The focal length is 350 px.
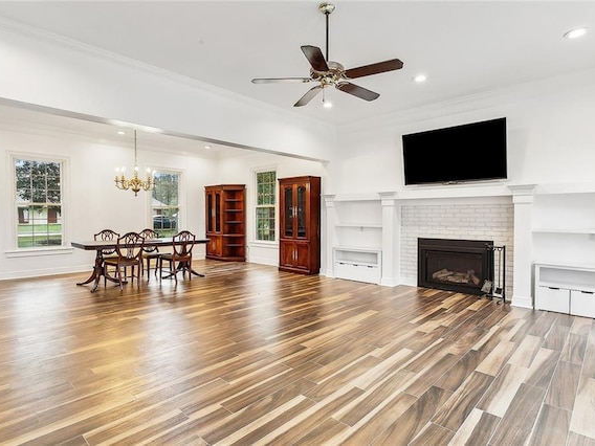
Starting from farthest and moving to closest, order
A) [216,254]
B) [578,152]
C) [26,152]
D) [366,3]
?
[216,254] > [26,152] > [578,152] > [366,3]

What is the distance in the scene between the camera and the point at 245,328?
3.87 m

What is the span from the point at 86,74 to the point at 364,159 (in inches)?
184

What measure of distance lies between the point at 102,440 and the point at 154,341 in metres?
1.55

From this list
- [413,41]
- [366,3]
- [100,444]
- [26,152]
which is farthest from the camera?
[26,152]

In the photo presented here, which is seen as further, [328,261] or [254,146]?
[328,261]

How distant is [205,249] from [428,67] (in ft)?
24.8

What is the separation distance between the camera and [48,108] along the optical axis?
351 centimetres

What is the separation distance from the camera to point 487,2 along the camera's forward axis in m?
3.04

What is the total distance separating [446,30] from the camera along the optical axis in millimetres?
3492

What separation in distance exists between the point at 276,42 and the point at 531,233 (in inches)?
162

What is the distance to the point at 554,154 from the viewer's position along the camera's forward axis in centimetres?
483

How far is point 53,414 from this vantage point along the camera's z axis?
7.18 feet

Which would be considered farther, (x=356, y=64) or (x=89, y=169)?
(x=89, y=169)

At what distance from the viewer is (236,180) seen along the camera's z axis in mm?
9832

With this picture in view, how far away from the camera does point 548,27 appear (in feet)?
11.4

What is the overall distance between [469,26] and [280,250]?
559 cm

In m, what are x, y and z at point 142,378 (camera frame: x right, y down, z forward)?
(-1.19, 1.20, 2.68)

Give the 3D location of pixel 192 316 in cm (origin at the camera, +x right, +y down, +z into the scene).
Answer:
(-130, 115, 429)

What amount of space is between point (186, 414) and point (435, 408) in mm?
1599

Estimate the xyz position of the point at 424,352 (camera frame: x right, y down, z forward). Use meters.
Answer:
(1.15, 1.18, 3.21)

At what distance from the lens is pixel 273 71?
440 cm

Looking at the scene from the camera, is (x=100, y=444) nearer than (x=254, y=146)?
Yes
